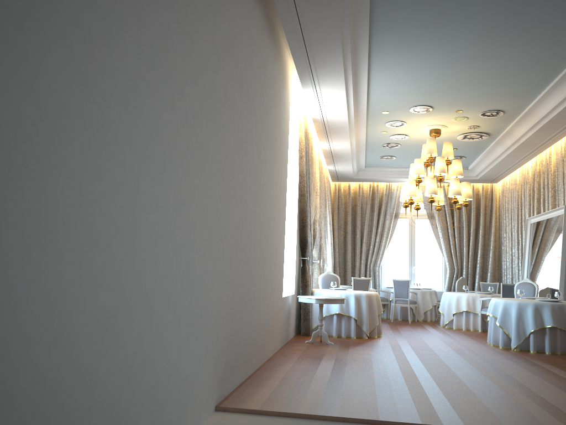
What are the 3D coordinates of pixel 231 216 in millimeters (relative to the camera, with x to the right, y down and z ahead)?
(-480, 38, 4549)

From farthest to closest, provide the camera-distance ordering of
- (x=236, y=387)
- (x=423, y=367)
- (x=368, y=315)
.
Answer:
1. (x=368, y=315)
2. (x=423, y=367)
3. (x=236, y=387)

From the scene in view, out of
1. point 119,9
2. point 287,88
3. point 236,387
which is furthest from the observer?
point 287,88

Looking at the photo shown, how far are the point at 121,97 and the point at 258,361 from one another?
4.23 metres

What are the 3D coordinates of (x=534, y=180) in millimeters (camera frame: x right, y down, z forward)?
(6097, -785, 11897)

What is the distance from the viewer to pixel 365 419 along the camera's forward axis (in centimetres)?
396

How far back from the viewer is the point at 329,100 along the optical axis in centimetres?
830

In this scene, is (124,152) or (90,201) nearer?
(90,201)

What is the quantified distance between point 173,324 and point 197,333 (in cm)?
51

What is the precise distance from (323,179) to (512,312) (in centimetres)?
573

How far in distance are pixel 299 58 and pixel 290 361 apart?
4062 millimetres

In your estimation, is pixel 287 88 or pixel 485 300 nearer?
pixel 287 88

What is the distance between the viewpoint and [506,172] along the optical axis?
13.2 m

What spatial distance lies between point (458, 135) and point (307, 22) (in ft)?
20.8

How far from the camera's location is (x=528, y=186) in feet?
40.0

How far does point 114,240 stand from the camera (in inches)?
95.1

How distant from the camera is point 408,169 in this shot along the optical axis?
1424cm

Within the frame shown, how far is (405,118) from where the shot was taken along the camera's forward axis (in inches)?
387

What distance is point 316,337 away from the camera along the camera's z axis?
29.4ft

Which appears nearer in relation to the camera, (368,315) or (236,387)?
(236,387)

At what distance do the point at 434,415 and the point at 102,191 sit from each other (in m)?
3.34

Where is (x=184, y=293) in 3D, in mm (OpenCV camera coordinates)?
(-679, 556, 3390)

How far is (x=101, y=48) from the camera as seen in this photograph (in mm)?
2264
